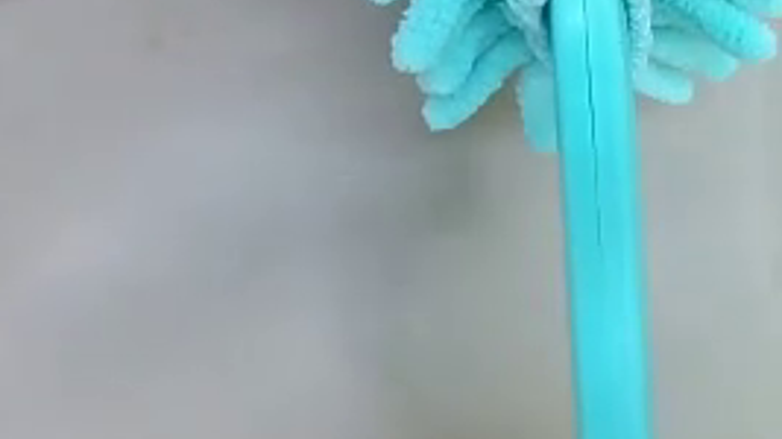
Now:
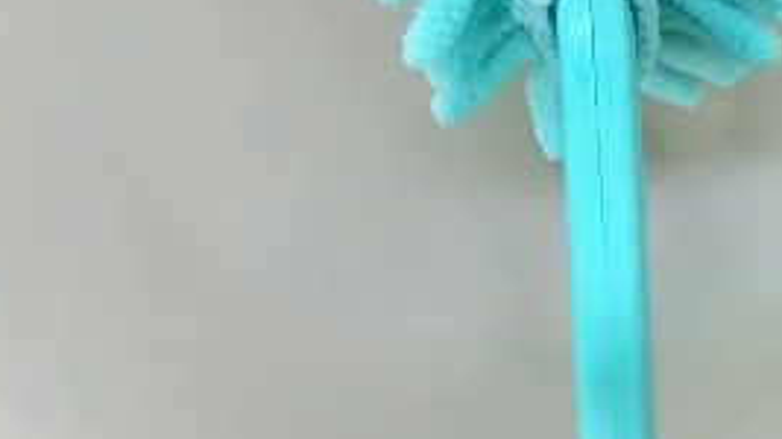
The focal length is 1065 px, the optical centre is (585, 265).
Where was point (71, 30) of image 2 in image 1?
out of view
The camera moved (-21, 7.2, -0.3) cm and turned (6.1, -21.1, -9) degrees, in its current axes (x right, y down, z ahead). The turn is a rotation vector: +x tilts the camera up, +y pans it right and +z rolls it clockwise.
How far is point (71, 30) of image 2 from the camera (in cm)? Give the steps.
Match in image 1: out of view, so can't triangulate
Depth ~ 31.2 cm
